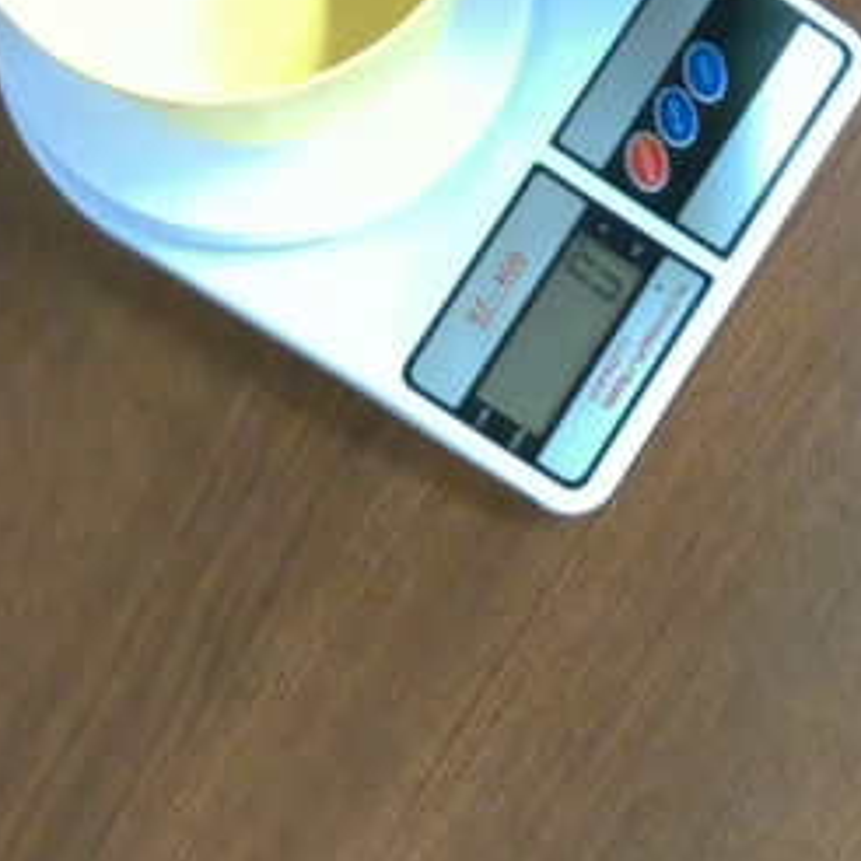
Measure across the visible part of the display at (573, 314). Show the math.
Actual span ≈ 5.1 cm
Opposite edges: (508, 416), (612, 254)
Apparent span = √((612 − 508)² + (416 − 254)²) = 193 px
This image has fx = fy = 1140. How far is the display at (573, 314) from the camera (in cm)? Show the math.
Distance from the camera = focal length × actual span / apparent span = 1140 × 5.1 / 193 = 30.1 cm
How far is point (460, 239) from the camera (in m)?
0.29
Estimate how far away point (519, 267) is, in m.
0.29
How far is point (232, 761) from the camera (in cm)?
30.7
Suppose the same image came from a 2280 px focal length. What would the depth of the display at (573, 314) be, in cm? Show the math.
Distance from the camera = focal length × actual span / apparent span = 2280 × 5.1 / 193 = 60.2 cm
